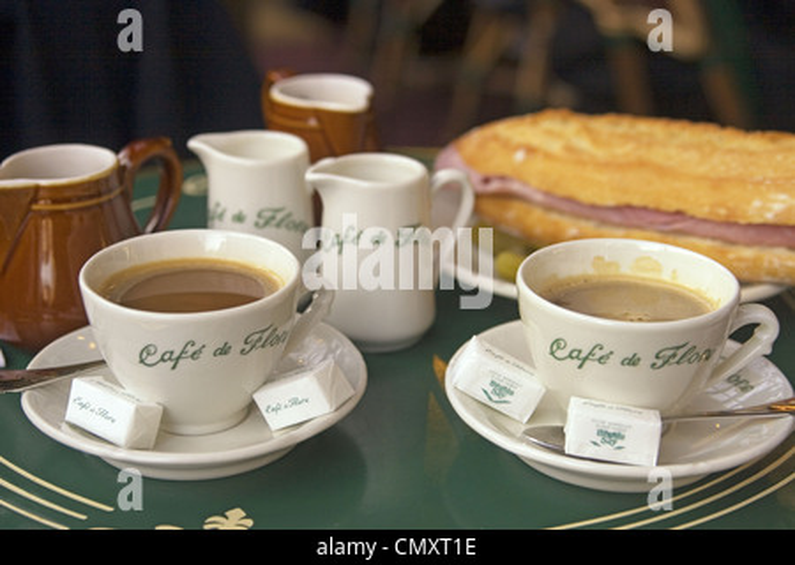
* **the white ceramic creamer pitcher at (382, 244) real width (inches):** 2.6
* **length of the white coffee cup at (636, 343) (inches):** 4.2
* **object length the white saucer at (205, 447) (inches):** 5.5
* **farther from lens, the sugar packet with green logo at (612, 431) or the white ceramic creamer pitcher at (382, 244):** white ceramic creamer pitcher
* **the white ceramic creamer pitcher at (382, 244) long side (inches):** 3.8
* **the sugar packet with green logo at (612, 431) major axis length (inches):** 1.5
